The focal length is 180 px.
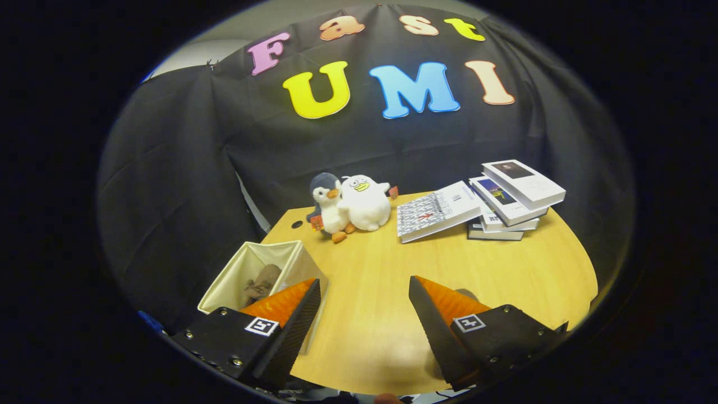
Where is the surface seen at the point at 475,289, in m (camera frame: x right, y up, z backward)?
(0.241, -0.198, -0.309)

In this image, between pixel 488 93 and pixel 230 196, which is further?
pixel 230 196

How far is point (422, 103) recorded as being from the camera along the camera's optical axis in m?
0.63

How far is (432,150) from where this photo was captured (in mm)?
740

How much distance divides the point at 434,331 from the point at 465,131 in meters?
0.85

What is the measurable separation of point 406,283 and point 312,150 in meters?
0.76

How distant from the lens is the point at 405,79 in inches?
22.50

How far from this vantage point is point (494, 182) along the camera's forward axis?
47.3 cm

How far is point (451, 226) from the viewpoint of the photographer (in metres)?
0.49

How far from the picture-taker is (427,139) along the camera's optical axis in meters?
0.72

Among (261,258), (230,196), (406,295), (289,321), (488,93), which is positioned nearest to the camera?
(289,321)

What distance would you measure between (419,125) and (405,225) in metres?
0.51

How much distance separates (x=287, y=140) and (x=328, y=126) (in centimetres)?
22.6

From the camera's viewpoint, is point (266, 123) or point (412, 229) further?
point (266, 123)

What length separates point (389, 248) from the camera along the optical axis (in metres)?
0.50

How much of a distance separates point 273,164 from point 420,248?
2.751 feet

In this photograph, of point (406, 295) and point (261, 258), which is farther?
point (261, 258)

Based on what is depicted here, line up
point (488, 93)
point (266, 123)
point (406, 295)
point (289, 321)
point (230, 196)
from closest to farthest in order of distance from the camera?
point (289, 321) < point (406, 295) < point (488, 93) < point (266, 123) < point (230, 196)

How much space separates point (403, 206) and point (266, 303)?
554 mm

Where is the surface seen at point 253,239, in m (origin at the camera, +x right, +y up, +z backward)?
(-0.680, -0.212, -0.974)

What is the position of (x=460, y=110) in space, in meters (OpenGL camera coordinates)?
(0.418, 0.489, -0.603)

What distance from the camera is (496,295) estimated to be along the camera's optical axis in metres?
0.27

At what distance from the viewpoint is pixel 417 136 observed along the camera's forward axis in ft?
2.36
